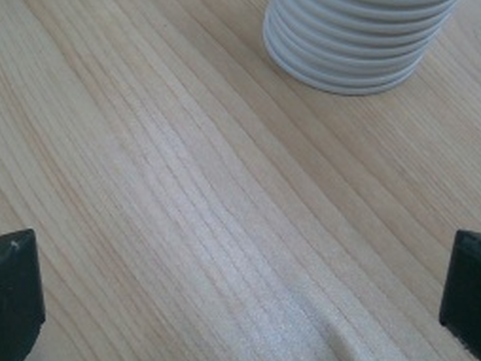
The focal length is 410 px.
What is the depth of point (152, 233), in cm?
14.3
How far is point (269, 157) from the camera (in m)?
0.160
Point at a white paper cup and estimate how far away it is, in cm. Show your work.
Position in the image: (347, 38)
Edges: (266, 43), (428, 43)
Apparent size = 428 − 266 = 162 px
True size ≈ 6.5 cm
Depth = focal length × true size ÷ apparent size = 410 × 6.5 ÷ 162 = 16.5 cm
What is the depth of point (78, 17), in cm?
19.5
